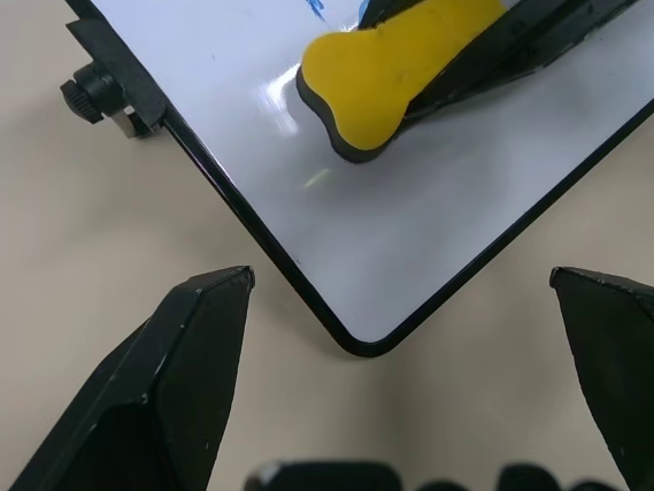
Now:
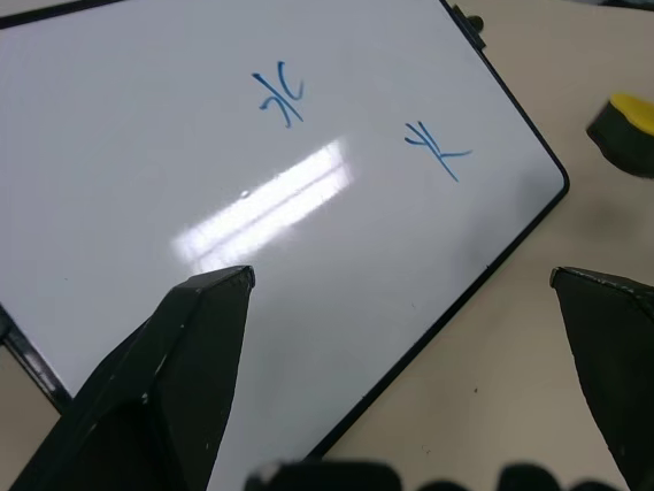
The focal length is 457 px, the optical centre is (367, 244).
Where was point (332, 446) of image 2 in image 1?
[483, 265]
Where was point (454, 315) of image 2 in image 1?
[627, 135]
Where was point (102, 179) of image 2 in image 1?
out of view
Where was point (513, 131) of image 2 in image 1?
out of view
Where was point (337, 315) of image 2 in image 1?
[494, 124]
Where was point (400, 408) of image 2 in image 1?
[559, 232]
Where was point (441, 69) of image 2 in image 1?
out of view
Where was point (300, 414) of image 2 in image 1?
[451, 229]
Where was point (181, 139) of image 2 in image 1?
out of view
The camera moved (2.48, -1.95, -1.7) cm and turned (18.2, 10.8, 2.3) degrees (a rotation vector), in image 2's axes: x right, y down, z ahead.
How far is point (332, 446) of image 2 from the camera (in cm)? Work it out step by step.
In image 1: (483, 265)
Lens distortion: small
Corrected for the turn = (483, 265) rotated by (-18.2, -10.8, -2.3) degrees = (402, 412)
Parallax in x = 402 - 332 = 70 px
Pixels from centre = 402 - 367 = 35 px
Depth = (focal length * move right - pixels from centre * move ahead) / parallax = (457 * 2.48 - 35 * (-1.7)) / 70 = (1133.36 - (-59.5)) / 70 = 1192.86 / 70 = 17.0 cm
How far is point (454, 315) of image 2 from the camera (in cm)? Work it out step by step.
In image 1: (627, 135)
Lens distortion: small
Corrected for the turn = (627, 135) rotated by (-18.2, -10.8, -2.3) degrees = (516, 278)
Parallax in x = 516 - 454 = 62 px
Pixels from centre = 516 - 367 = 149 px
Depth = (focal length * move right - pixels from centre * move ahead) / parallax = (457 * 2.48 - 149 * (-1.7)) / 62 = (1133.36 - (-253.3)) / 62 = 1386.66 / 62 = 22.4 cm
